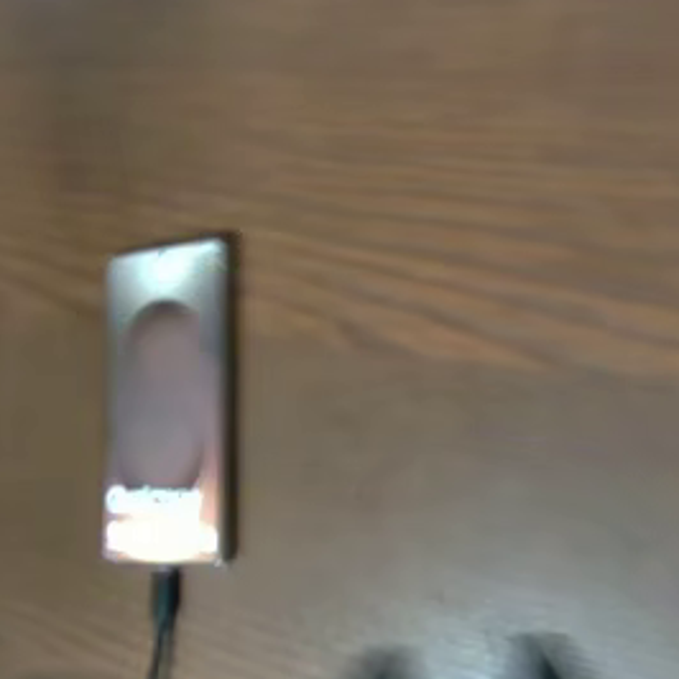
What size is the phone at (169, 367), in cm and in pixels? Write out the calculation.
Actual size ~ 16.1 cm
Edge pixels: (169, 243), (169, 565)
Size in pixels = 565 - 243 = 322 px
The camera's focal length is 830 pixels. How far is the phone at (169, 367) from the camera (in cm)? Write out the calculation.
Depth = focal length * actual size / size in pixels = 830 * 16.1 / 322 = 41.5 cm
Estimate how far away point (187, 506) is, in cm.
40.6
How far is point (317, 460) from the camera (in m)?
0.391
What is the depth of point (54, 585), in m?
0.439
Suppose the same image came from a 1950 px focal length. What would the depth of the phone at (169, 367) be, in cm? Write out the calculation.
Depth = focal length * actual size / size in pixels = 1950 * 16.1 / 322 = 97.5 cm
